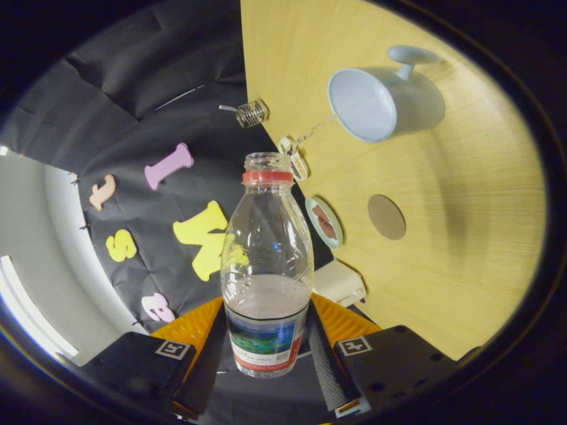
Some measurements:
Input: Estimate depth: point x=395, y=240.
Output: The image puts point x=395, y=240 at a depth of 36.2 cm.
Input: Check whether the round brown coaster at x=386, y=216 lies at a greater depth than point x=201, y=114. Return a boolean.
Output: False
Input: which is nearer, the pale blue cup at x=370, y=103 or the small dish at x=324, y=222
Output: In the comparison between the pale blue cup at x=370, y=103 and the small dish at x=324, y=222, the closer to the camera is the pale blue cup.
